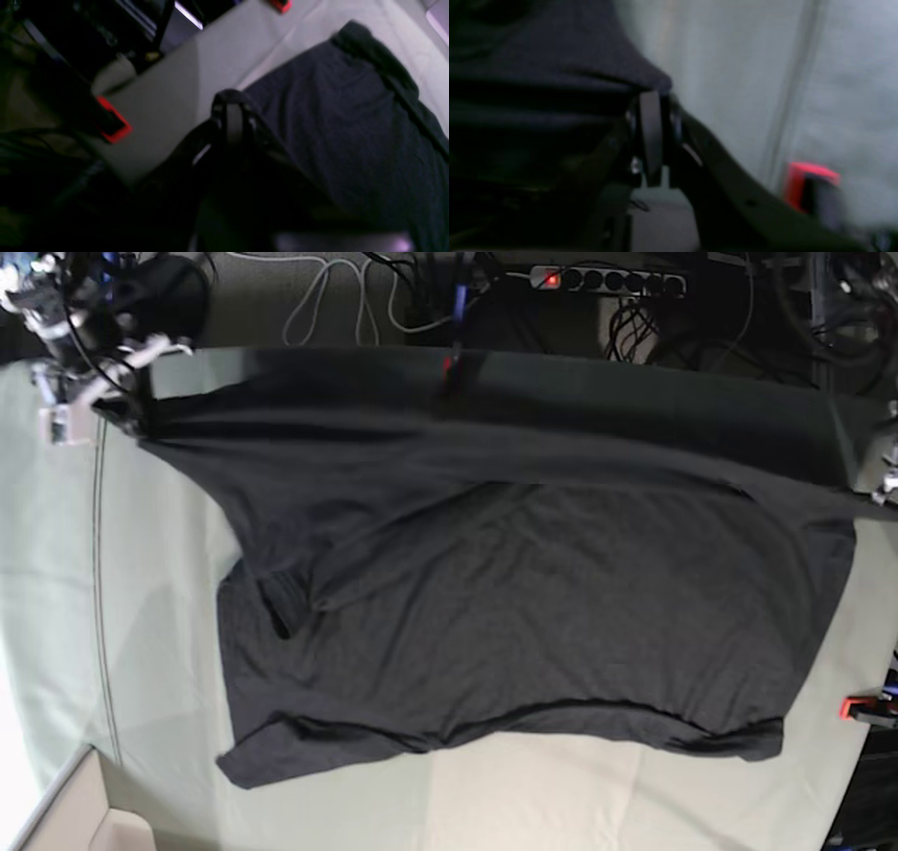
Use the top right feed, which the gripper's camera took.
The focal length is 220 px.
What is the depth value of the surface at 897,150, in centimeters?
18.2 cm
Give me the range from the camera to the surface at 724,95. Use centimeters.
20.3 cm
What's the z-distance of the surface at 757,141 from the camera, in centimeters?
19.4 cm
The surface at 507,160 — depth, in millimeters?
191 mm
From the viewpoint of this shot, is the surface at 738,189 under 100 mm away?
yes
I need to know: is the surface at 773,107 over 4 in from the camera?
yes
